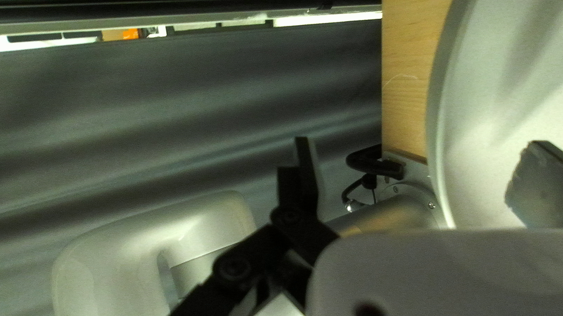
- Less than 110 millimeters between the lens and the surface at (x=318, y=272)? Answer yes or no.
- Yes
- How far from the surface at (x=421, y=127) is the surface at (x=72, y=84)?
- 414 millimeters
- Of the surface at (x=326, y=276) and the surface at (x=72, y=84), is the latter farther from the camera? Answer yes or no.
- Yes
